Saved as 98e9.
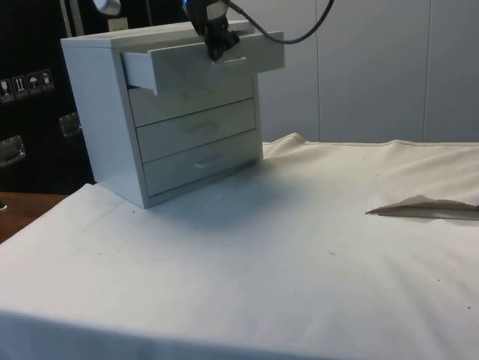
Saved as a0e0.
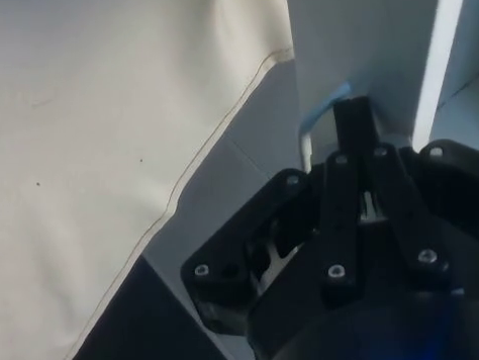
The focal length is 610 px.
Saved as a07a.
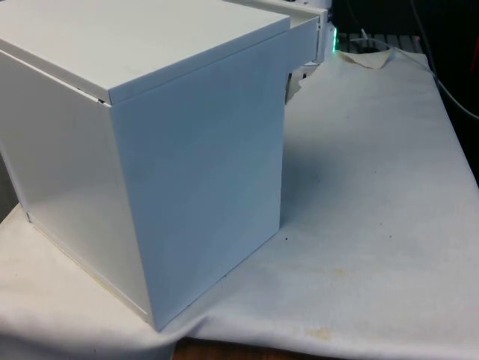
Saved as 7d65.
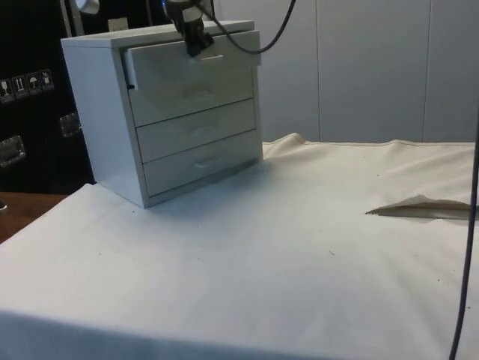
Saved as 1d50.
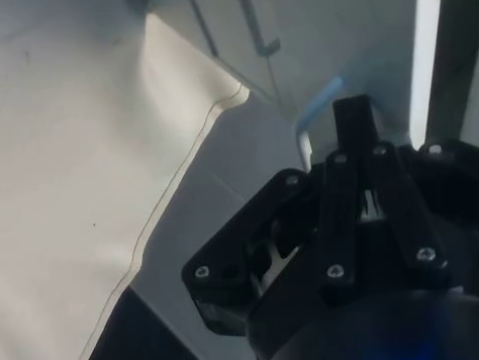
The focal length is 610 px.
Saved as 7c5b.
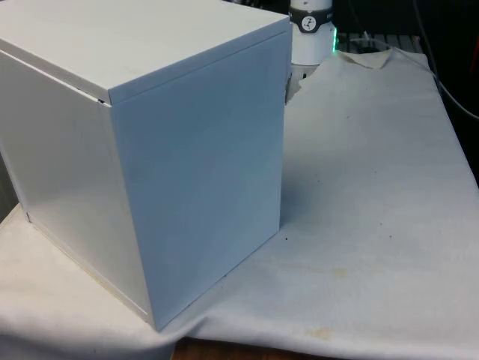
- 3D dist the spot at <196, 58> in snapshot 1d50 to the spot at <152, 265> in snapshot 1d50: 109.1 centimetres
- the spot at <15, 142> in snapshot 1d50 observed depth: 55.4 centimetres
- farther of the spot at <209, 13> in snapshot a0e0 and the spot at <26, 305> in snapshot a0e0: The spot at <26, 305> in snapshot a0e0
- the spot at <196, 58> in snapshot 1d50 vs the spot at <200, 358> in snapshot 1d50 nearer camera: The spot at <196, 58> in snapshot 1d50
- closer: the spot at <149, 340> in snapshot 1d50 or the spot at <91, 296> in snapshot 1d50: The spot at <91, 296> in snapshot 1d50
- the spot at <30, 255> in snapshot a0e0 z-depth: 70.0 centimetres
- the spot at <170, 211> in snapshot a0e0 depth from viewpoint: 82.7 centimetres
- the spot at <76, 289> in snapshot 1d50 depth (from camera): 75.4 centimetres
